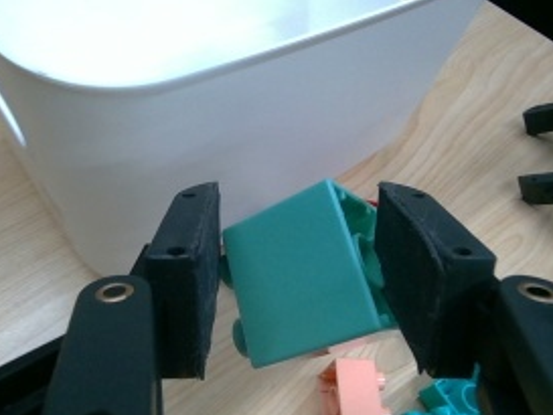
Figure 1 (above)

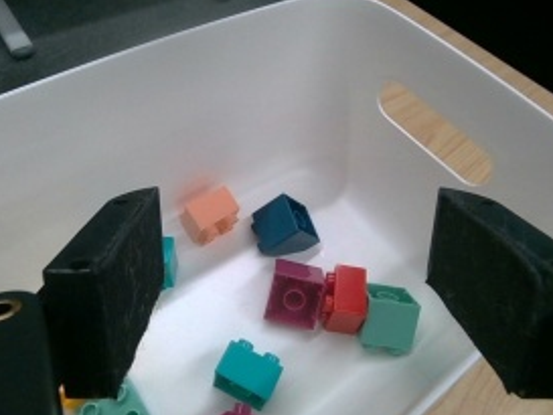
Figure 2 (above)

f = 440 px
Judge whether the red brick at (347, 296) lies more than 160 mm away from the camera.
yes
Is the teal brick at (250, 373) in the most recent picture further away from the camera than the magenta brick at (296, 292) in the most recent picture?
no
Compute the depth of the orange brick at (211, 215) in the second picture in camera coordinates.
Depth: 286 mm.
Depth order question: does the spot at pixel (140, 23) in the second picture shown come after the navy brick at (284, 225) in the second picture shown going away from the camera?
yes
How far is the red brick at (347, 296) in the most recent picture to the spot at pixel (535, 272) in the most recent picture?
I'd say 199 mm.
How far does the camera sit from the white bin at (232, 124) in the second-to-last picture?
Its depth is about 156 mm.
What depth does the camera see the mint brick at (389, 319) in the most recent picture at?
Roughly 264 mm.
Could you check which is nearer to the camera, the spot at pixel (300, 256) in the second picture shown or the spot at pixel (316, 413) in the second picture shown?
The spot at pixel (316, 413) in the second picture shown, by the look of it.
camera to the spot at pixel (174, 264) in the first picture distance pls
About 73 mm.
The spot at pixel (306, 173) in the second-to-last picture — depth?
Roughly 249 mm from the viewpoint.
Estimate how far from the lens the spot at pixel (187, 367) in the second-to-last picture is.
Its depth is about 79 mm.
